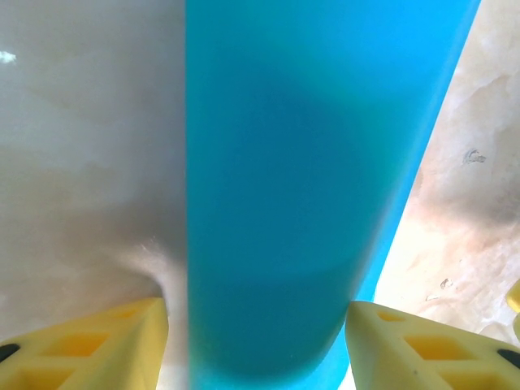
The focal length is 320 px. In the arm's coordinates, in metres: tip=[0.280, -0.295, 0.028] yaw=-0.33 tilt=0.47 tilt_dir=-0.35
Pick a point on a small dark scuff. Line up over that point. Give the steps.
Small dark scuff: pixel (474, 156)
Going straight down, the gripper lands at: (252, 306)
Offset right in the picture ≈ 0.103 m
Offset up in the picture ≈ 0.031 m
Picture right, in the arm's axes = (cos(yaw), sin(yaw)) = (cos(-0.33), sin(-0.33)) = (0.946, -0.324)
Picture up, in the arm's axes = (-sin(yaw), cos(yaw)) = (0.324, 0.946)
Move = offset right × picture right + offset up × picture up = 0.103 × (0.946, -0.324) + 0.031 × (0.324, 0.946) = (0.107, -0.004) m
New position = tip + move = (0.280, -0.295) + (0.107, -0.004) = (0.387, -0.299) m
Length of the move = √(0.107² + (-0.004)²) = 0.107 m
Lined up before the move (within 0.02 m)? 0.107 ≥ 0.02, so no
